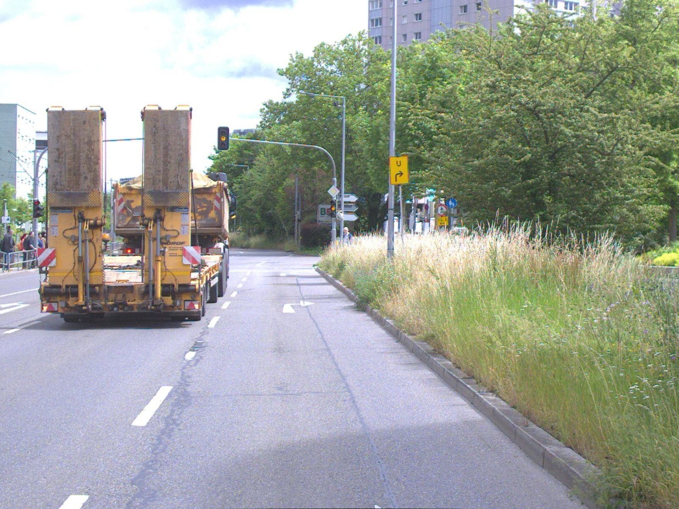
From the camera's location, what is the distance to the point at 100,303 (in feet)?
74.6

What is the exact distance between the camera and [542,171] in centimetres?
3266

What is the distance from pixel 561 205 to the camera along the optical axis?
32.6 metres

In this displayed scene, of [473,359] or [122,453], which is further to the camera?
[473,359]

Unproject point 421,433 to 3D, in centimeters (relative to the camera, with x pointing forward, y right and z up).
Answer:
(1106, 62, -135)

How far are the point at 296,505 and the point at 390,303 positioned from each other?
17735mm

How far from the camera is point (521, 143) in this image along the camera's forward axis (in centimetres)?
3167

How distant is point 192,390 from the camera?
46.4 feet

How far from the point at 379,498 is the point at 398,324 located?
14154mm

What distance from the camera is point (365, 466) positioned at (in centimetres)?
951

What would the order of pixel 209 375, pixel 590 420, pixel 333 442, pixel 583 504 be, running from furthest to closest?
pixel 209 375
pixel 333 442
pixel 590 420
pixel 583 504

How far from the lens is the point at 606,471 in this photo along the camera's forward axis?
823 cm

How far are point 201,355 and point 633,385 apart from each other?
9.41 meters

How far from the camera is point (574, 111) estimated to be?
109 ft

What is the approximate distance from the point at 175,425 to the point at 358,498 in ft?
11.3

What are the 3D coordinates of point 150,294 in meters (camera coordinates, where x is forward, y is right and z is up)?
(22.73, -2.96, -0.62)

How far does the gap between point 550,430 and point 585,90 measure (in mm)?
23273

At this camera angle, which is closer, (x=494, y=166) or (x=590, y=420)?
(x=590, y=420)

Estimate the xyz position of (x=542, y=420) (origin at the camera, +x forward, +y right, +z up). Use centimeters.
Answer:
(1050, 147, -119)

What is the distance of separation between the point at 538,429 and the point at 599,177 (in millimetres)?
24110

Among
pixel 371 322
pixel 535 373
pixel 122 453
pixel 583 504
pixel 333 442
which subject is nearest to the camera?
pixel 583 504

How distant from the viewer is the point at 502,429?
11189 mm

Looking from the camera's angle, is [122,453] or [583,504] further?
[122,453]
